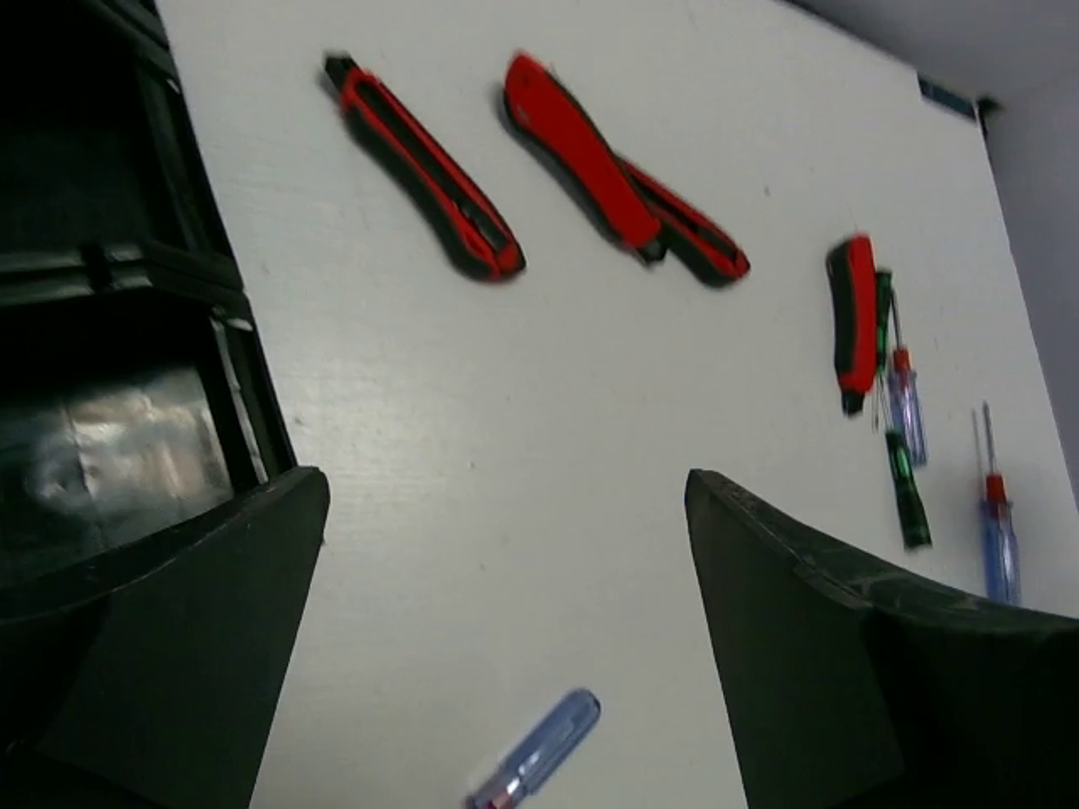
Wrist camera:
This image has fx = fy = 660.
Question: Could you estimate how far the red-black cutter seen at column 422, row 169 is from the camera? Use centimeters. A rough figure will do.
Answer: Estimated at 38 centimeters.

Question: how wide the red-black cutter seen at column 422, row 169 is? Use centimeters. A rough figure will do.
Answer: Looks like 3 centimeters.

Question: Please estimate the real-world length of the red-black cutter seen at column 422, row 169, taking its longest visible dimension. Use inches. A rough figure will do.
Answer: 6 inches.

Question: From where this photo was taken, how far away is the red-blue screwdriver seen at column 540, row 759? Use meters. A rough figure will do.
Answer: About 0.34 meters from the camera.

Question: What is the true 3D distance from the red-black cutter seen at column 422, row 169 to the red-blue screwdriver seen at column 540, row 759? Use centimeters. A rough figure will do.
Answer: About 33 centimeters, straight-line.

